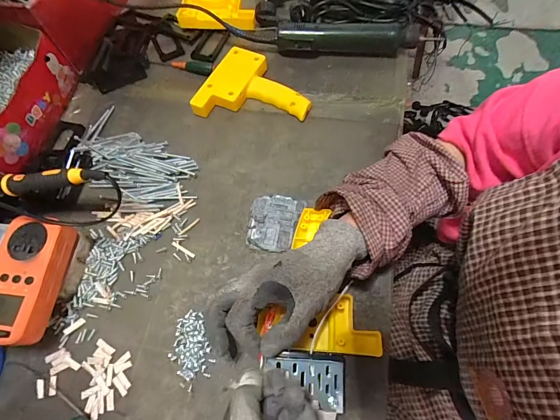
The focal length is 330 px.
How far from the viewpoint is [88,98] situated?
0.514m

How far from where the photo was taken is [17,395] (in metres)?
0.351

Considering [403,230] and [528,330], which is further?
[403,230]

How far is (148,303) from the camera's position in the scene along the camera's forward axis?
381mm

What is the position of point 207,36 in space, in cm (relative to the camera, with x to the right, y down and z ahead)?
(-12.3, -29.4, 55.6)

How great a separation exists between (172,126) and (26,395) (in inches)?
14.30

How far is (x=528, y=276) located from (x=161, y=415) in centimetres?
35.8

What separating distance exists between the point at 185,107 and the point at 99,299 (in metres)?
0.290

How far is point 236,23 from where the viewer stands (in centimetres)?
53.3

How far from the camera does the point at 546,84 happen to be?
300 millimetres

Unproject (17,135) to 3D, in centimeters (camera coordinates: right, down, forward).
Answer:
(-34.2, -9.7, 43.0)

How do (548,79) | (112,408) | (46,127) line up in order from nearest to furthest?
(548,79) → (112,408) → (46,127)

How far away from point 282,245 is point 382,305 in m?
0.132

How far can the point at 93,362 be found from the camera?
1.166 ft

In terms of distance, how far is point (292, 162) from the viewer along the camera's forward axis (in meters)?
0.444

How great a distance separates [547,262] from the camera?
0.783 feet

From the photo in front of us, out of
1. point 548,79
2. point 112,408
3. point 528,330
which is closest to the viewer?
point 528,330

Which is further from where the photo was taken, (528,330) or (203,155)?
(203,155)

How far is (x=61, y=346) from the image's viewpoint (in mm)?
364

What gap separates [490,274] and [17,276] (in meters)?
0.447

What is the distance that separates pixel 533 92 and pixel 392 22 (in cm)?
26.9

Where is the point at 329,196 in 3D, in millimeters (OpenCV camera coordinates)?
(53, -14, 354)

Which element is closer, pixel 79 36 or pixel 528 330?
pixel 528 330
